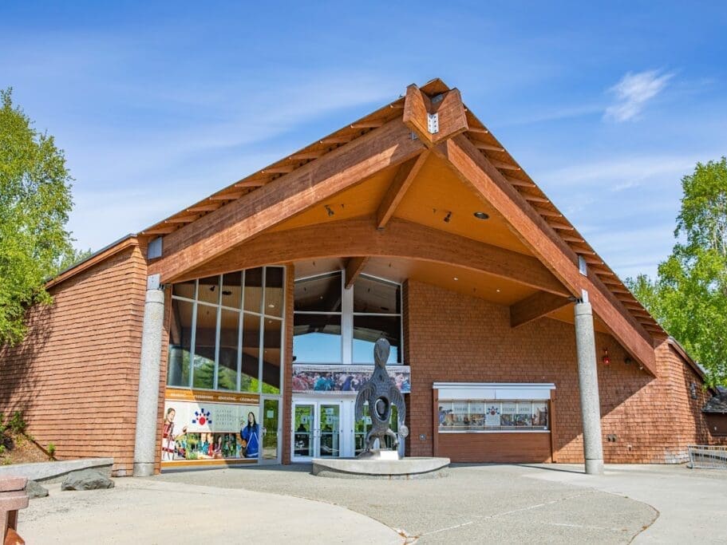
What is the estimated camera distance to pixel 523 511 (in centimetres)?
841

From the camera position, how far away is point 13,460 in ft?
45.5

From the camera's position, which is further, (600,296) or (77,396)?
(600,296)

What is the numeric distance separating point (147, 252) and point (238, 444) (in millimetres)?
5893

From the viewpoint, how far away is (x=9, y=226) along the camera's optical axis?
631 inches

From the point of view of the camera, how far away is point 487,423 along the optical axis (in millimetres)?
21842

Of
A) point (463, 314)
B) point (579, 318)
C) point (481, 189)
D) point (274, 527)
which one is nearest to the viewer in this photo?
point (274, 527)

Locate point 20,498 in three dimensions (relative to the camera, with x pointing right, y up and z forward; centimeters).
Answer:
(-235, -155, 446)

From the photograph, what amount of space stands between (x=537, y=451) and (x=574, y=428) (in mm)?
1474

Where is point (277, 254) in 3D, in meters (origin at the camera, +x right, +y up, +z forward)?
(-2.07, 0.42, 15.58)

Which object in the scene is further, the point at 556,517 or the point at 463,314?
the point at 463,314

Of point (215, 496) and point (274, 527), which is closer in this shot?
point (274, 527)

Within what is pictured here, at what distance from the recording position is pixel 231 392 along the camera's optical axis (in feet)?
56.3

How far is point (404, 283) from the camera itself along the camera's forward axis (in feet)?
74.2

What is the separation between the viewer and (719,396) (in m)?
23.7

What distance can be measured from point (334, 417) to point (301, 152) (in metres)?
11.0

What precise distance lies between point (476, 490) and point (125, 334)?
7817 millimetres

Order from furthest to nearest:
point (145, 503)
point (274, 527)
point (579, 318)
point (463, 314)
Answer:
point (463, 314) → point (579, 318) → point (145, 503) → point (274, 527)

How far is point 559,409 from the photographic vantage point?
72.2 ft

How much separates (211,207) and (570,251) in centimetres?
911

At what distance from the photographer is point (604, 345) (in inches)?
841

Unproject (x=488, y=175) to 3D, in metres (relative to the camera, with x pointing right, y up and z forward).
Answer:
(2.70, 2.10, 13.90)

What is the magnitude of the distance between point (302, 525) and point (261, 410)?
11.3 m
